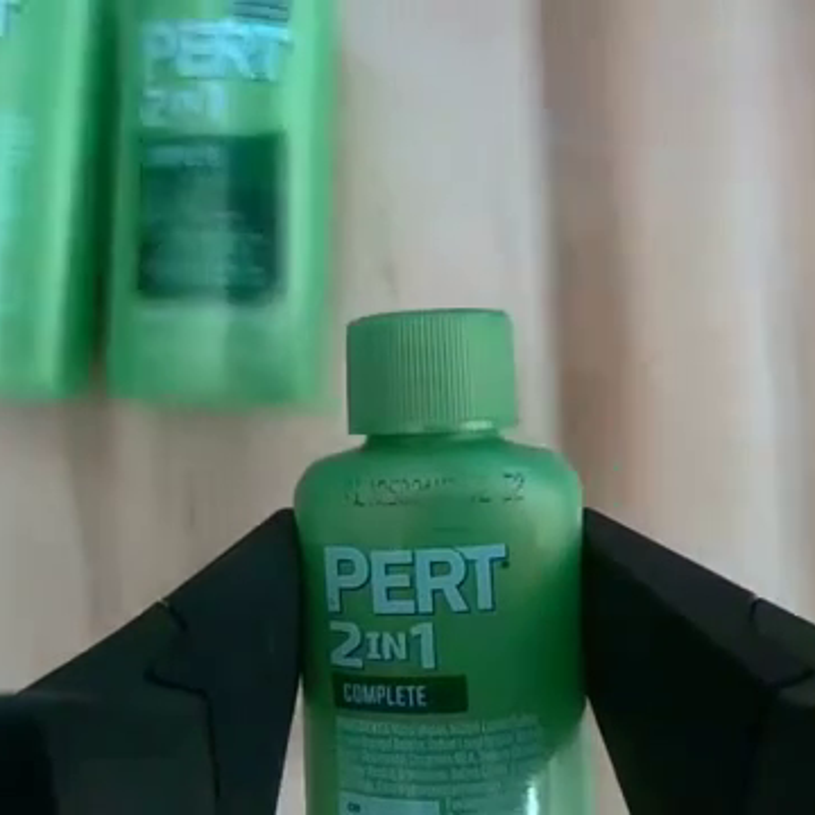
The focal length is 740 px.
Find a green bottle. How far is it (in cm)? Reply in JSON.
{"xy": [438, 512], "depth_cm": 8.3}
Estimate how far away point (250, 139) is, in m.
0.115
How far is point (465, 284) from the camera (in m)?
0.136
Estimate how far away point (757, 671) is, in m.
0.060
